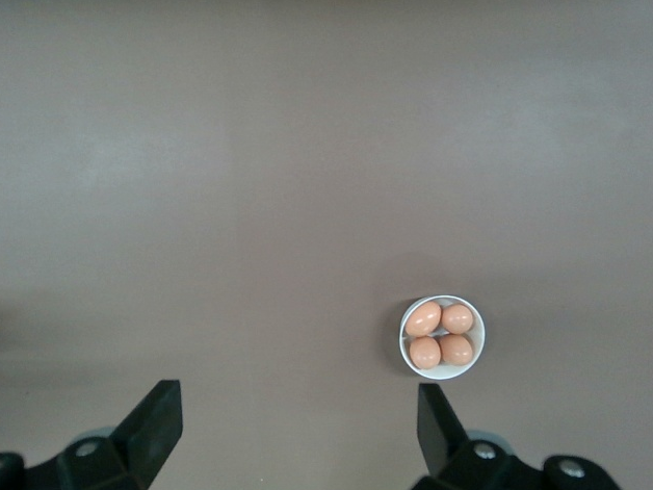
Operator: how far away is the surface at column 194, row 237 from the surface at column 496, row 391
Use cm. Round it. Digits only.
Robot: 50
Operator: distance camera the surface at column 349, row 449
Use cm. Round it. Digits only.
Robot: 60
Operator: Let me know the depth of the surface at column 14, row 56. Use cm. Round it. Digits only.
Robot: 52
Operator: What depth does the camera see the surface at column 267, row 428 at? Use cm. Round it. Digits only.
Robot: 60
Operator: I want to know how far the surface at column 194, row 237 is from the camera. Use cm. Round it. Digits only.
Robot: 56
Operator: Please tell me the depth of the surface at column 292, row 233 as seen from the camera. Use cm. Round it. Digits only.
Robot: 57
